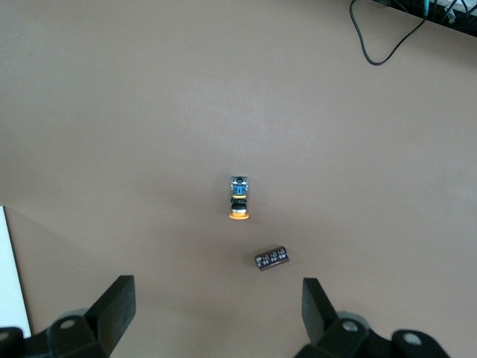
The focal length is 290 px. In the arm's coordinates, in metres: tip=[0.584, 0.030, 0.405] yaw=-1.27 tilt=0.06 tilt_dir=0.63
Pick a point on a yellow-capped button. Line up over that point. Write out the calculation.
Yellow-capped button: pixel (238, 200)
Spot straight below the gripper: (236, 199)
Error right in the picture: about 0.005 m
Error up in the picture: about -0.001 m
Picture right, in the arm's axes = (cos(yaw), sin(yaw)) = (cos(-1.27), sin(-1.27)) = (0.296, -0.955)
Picture up, in the arm's axes = (-sin(yaw), cos(yaw)) = (0.955, 0.296)
Move = error right * picture right + error up * picture up = 0.005 * (0.296, -0.955) + (-0.001) * (0.955, 0.296) = (0.001, -0.005) m
Goal = tip + move = (0.584, 0.030) + (0.001, -0.005) = (0.585, 0.025) m
Length of the move = sqrt(0.001^2 + (-0.005)^2) = 0.005 m
Already lined up (within 0.02 m)? 0.005 < 0.02, so yes
